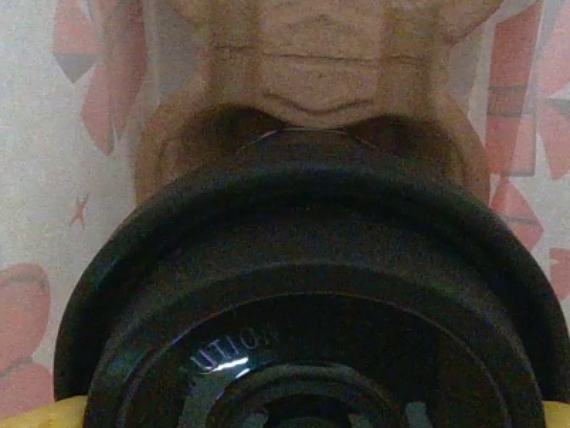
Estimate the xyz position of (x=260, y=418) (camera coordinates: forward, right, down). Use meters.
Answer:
(0.074, -0.003, 0.027)

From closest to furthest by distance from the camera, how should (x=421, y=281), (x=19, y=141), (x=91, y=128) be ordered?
1. (x=421, y=281)
2. (x=19, y=141)
3. (x=91, y=128)

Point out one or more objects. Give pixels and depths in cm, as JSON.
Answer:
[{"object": "takeout coffee", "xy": [309, 340], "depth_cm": 7.2}]

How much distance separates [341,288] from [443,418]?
24mm

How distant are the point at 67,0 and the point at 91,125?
0.03 m

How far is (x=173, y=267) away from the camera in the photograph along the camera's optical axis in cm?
7.9

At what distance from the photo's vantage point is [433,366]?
7.3 centimetres

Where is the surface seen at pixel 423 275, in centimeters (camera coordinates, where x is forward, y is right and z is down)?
(7.0, 1.8, 0.8)

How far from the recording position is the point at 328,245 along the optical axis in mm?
73

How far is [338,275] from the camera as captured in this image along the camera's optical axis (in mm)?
69

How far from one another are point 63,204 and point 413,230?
8.4 cm

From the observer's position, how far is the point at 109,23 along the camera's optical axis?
15.0cm

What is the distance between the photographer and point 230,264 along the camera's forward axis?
0.07m

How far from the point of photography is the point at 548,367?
0.292 ft

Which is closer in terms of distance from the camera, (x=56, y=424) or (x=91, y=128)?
(x=56, y=424)

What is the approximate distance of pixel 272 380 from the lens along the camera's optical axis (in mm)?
72

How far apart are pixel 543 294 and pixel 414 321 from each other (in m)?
0.03

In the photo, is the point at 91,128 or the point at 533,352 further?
the point at 91,128
